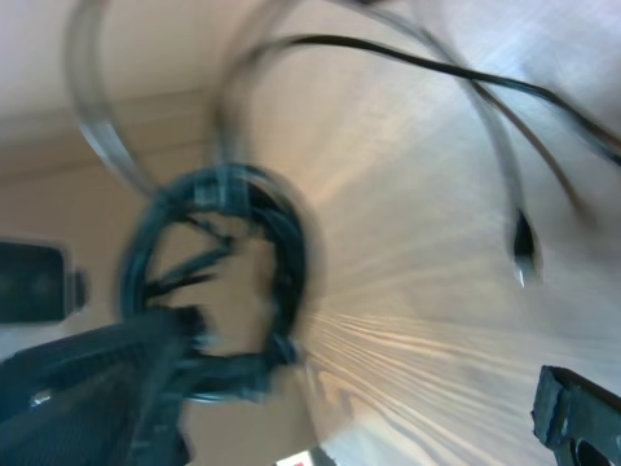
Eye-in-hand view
How far is the point at (x=250, y=413) away from the point at (x=577, y=167) (meters)?
0.818
the point at (x=577, y=167) vs the point at (x=611, y=412), which is further away
point at (x=577, y=167)
What's the distance between the point at (x=611, y=412) and the point at (x=48, y=268) (meters)?
0.236
From where this photo was taken, how far away is the point at (x=36, y=155) (meters)?
0.815
what depth is the point at (x=326, y=250) at
Give it in meters.
0.458
In this picture, how far from the camera is the point at (x=48, y=268) (meters)?
0.218
Guess how far the point at (x=250, y=413) is from the lens. Give it in meters.
0.842
